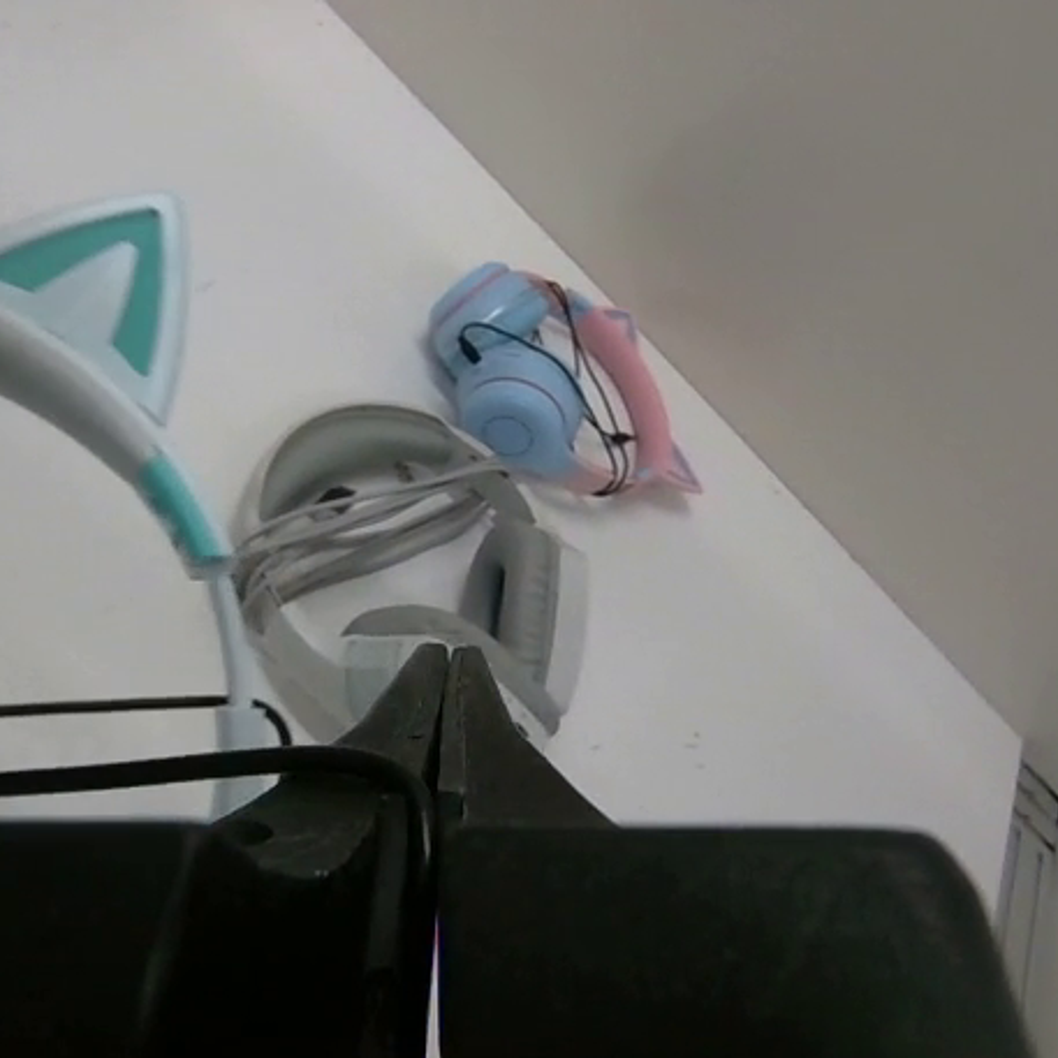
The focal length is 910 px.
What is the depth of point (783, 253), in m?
0.687
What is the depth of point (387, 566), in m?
0.546
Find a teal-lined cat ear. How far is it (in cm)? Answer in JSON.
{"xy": [96, 272], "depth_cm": 18.4}
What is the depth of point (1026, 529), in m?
0.710
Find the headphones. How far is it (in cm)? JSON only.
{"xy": [522, 403], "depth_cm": 56.9}
